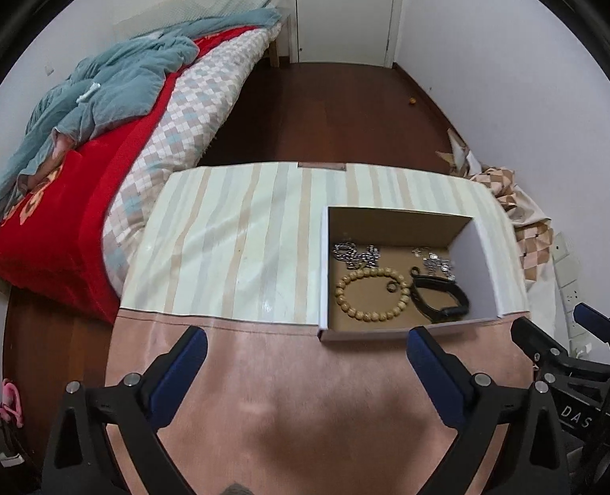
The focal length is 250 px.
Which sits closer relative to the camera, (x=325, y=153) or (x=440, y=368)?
(x=440, y=368)

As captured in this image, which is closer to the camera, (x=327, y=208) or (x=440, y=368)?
(x=440, y=368)

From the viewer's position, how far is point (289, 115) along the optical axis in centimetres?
118.7

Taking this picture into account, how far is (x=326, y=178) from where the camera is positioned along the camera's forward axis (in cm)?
33.8

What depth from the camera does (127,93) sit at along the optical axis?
0.375 metres

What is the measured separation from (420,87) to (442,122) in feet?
1.380

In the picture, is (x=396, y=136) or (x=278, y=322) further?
(x=396, y=136)

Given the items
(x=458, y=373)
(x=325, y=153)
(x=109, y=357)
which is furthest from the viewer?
(x=325, y=153)

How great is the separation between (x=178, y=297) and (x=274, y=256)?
0.125 meters

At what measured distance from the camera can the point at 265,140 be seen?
3.517ft

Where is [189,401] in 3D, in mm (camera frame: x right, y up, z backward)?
(-121, -159, -196)

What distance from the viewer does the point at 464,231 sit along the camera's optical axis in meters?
0.241

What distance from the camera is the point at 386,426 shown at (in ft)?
0.607

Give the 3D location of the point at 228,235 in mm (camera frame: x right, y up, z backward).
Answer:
(-95, 16, -293)

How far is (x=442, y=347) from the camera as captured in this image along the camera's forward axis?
0.222 m

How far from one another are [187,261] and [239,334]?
4.49 inches

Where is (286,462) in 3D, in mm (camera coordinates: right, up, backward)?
(-18, -209, -168)

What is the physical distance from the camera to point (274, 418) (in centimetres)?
19.3

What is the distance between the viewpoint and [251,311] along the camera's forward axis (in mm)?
247

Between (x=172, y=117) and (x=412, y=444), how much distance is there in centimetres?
68.2

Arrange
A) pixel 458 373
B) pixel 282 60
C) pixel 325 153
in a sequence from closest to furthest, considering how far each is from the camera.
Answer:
1. pixel 458 373
2. pixel 325 153
3. pixel 282 60

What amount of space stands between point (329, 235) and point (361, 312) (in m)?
0.091

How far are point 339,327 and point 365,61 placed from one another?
229.5 centimetres
